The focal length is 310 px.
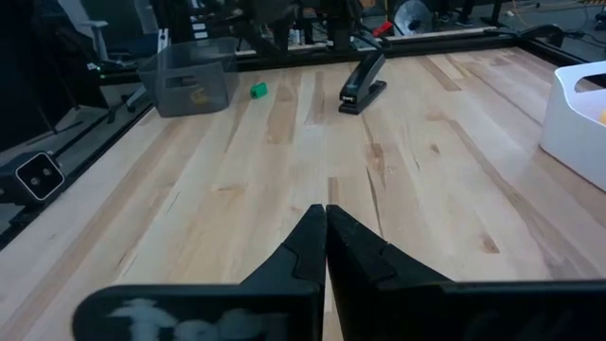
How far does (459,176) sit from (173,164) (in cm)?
33.5

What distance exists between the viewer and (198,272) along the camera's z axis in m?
0.251

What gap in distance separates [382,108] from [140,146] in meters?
0.358

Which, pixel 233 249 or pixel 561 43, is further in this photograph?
pixel 561 43

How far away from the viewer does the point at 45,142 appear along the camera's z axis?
232.4 cm

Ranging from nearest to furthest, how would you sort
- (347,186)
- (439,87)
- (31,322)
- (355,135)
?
(31,322), (347,186), (355,135), (439,87)

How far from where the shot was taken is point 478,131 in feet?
1.255

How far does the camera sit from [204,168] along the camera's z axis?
1.240 feet

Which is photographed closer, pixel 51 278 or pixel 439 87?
pixel 51 278

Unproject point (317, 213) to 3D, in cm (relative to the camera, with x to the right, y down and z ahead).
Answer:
(0.5, 1.4, 9.7)

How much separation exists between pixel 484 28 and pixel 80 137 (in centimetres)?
266.2

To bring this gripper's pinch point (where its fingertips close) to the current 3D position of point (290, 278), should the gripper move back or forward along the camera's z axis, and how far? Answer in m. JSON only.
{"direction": "back", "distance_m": 0.049}

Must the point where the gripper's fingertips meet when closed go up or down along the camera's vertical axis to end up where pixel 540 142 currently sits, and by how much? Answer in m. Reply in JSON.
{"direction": "up", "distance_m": 0.049}

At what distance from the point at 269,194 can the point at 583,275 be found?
0.261m

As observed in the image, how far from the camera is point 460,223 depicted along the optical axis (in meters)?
0.265

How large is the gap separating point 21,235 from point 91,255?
9.8 cm

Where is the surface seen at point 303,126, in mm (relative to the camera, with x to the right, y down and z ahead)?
(2, -62, 441)

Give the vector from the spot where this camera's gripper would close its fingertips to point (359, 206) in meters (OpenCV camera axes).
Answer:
(0.044, 0.017, 0.186)

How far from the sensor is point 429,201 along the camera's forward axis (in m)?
0.291

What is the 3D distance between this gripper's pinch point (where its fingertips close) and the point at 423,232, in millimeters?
181

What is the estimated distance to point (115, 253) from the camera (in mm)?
277

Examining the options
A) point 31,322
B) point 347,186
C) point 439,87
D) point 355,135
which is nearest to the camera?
point 31,322

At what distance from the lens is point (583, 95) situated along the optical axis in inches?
12.82

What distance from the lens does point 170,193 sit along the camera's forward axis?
1.125 ft

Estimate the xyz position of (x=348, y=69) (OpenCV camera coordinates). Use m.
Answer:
(0.095, -0.203, 0.625)

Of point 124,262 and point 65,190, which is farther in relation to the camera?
point 65,190

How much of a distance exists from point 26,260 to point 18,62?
2.884m
